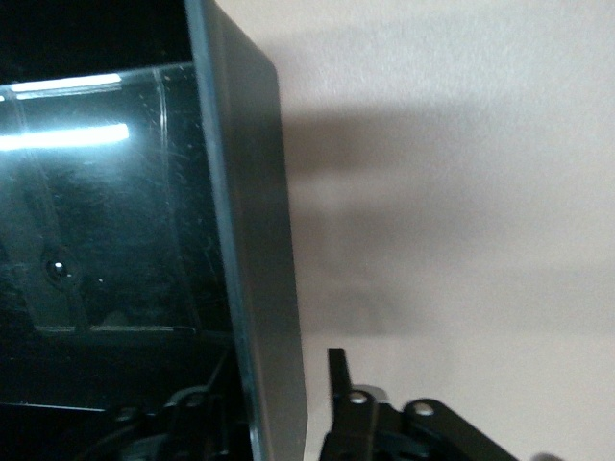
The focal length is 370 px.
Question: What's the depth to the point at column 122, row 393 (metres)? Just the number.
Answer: 0.221

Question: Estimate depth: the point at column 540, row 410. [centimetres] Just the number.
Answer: 20.1

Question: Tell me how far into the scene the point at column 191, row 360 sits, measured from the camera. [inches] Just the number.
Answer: 8.4

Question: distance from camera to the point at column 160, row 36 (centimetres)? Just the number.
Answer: 13.8

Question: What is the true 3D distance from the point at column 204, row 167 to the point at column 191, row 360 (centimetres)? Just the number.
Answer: 11.3

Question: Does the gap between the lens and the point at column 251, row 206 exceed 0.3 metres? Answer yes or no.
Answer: No

